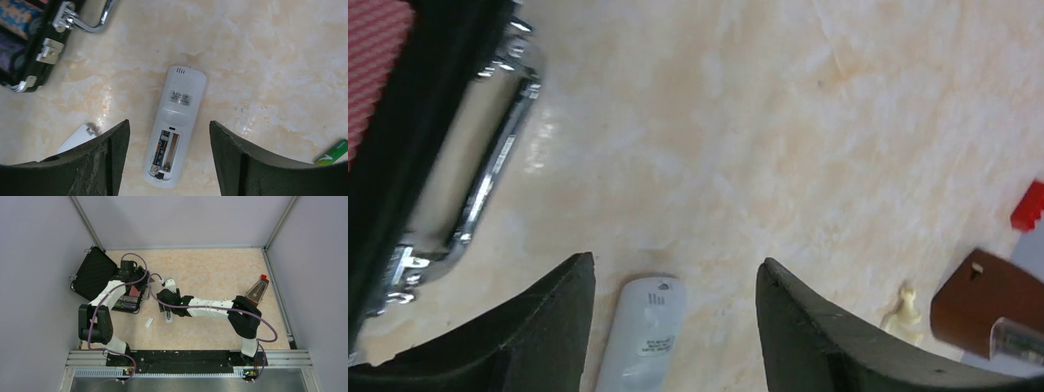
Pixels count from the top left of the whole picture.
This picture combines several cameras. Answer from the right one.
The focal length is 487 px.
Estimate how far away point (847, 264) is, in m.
0.431
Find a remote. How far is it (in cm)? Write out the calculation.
Pixel: (636, 364)
Endpoints: (600, 369), (662, 386)
Apparent size = √((662 - 600)² + (386 - 369)²) = 64 px
Actual size ≈ 4.0 cm
Distance = focal length · actual size / apparent size = 487 · 4.0 / 64 = 30.4 cm
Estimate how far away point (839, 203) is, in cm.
38.9
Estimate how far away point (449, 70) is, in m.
0.156
